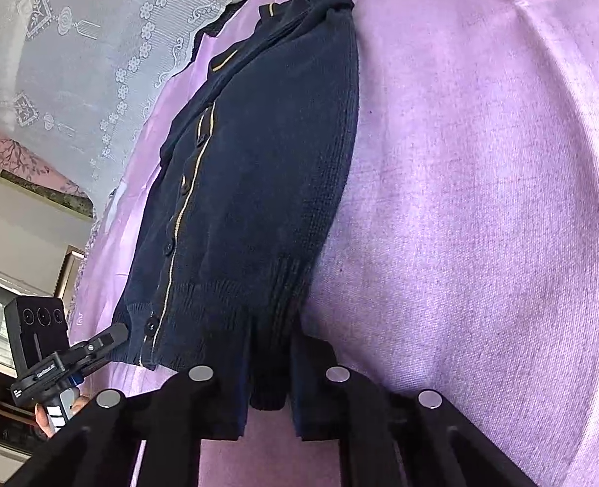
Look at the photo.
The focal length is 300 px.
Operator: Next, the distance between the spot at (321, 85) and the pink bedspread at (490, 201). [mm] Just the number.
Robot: 125
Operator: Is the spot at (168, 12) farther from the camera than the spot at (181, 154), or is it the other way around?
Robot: spot at (168, 12)
